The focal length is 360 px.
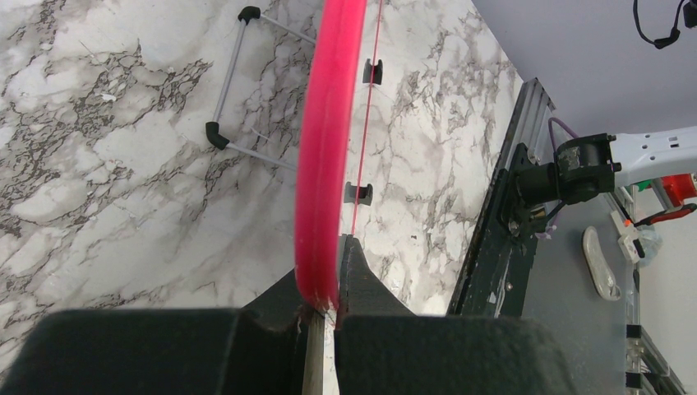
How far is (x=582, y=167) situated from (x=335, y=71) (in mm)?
553

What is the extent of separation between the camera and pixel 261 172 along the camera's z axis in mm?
325

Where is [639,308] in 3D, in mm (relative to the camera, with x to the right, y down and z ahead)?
(700, 259, 857)

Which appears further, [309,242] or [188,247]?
[188,247]

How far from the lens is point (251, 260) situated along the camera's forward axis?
0.30 metres

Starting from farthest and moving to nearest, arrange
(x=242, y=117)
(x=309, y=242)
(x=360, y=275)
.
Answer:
1. (x=242, y=117)
2. (x=360, y=275)
3. (x=309, y=242)

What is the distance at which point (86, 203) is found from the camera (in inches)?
9.40

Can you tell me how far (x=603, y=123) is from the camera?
0.78 meters

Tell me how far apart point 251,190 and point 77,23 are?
6.90 inches

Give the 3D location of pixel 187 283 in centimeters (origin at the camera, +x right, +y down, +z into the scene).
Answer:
(-12.3, 6.1, 26.6)

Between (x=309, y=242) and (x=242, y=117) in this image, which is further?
(x=242, y=117)

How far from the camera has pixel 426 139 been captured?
49.3 cm

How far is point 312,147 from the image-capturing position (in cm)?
6.1

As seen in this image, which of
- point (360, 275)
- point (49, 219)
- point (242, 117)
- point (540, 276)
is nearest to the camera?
point (360, 275)

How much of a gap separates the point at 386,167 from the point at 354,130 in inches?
2.34

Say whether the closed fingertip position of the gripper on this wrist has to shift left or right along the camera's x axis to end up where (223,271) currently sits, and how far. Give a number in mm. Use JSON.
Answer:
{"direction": "left", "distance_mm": 95}

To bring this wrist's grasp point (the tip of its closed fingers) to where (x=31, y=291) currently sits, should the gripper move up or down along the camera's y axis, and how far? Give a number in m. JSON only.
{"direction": "down", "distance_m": 0.035}

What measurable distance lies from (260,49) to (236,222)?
17.8cm

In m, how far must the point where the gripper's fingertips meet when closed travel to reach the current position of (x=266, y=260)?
0.18

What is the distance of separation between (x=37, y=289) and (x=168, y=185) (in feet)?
0.33

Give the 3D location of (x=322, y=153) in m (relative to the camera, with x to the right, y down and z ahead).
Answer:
(-0.005, -0.008, 0.061)

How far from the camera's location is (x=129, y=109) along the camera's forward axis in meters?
0.27

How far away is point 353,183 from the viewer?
388mm

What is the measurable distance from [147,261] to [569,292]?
685 mm

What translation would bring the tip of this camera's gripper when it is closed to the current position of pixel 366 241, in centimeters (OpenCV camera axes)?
(2.3, 2.4, 23.6)

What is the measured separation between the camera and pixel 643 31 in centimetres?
63.5
